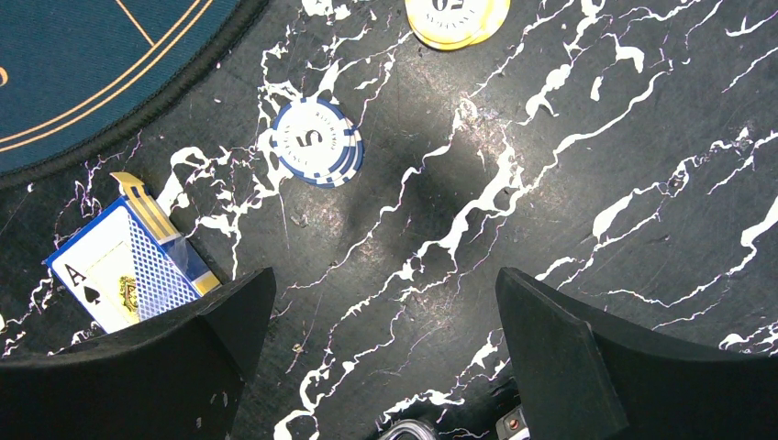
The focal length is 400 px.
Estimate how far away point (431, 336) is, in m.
0.228
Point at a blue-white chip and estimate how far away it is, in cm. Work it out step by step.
Position in the image: (316, 141)
Edge pixels: (293, 102), (330, 174)
Size in the image = sqrt((330 - 293)^2 + (174 - 102)^2) = 81 px
True size ≈ 4.0 cm
Depth = focal length * true size / size in the image = 400 * 4.0 / 81 = 19.8 cm
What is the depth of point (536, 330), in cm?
10.9
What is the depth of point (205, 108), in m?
0.212
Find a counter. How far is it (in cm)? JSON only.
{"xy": [596, 183], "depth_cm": 20.1}
